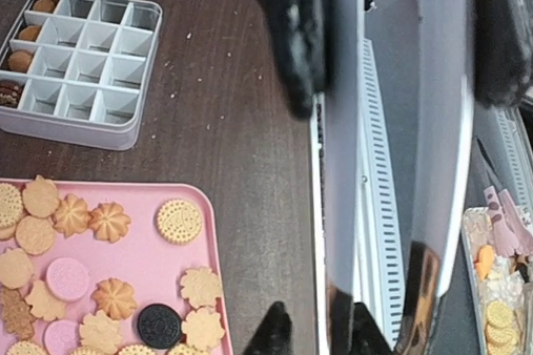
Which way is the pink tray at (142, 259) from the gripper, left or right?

left

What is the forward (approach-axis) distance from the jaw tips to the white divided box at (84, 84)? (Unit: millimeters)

about 241mm

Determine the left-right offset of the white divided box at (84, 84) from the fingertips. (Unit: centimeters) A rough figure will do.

left by 24cm

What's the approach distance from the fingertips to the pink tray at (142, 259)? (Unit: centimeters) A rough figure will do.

about 17cm

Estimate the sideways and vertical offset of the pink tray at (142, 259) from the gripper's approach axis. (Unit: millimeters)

left by 176mm, down by 158mm

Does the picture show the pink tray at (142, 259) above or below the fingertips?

above

